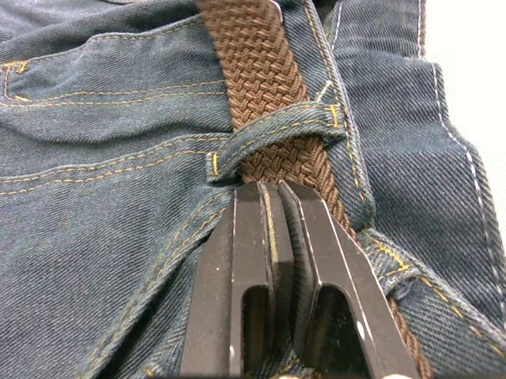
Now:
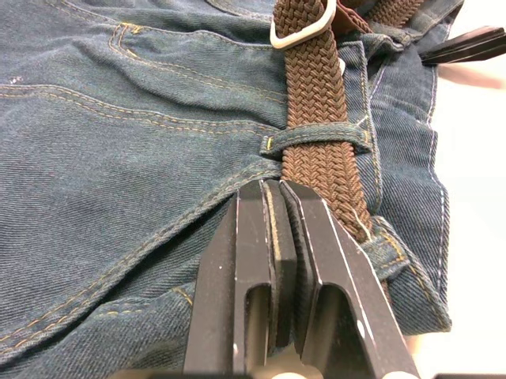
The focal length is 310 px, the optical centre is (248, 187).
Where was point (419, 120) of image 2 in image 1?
[407, 56]
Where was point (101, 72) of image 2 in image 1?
out of view
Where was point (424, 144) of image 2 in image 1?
[426, 88]
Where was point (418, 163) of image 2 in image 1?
[424, 118]
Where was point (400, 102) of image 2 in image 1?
[374, 40]
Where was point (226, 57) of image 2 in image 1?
[134, 58]
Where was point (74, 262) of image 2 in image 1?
out of view
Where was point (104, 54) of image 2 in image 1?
out of view
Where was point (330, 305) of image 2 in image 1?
on the gripper
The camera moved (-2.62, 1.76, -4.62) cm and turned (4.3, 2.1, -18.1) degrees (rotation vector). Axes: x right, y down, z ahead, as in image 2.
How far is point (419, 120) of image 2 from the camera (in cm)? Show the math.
Same point in image 1: (407, 56)
Lens distortion: small
With the camera's turn undone = (407, 56) rotated by (-4.3, -2.1, 18.1) degrees = (417, 136)
Parallax in y = 136 - 120 = 16 px
Pixels from centre = 136 - 187 = -51 px
Depth = (focal length * move down - pixels from centre * move ahead) / parallax = (310 * 1.76 - (-51) * (-4.62)) / 16 = (545.6 - 235.62) / 16 = 309.98 / 16 = 19.4 cm
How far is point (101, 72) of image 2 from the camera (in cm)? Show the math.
Same point in image 1: out of view, so can't triangulate
Depth by eye ~ 20.0 cm
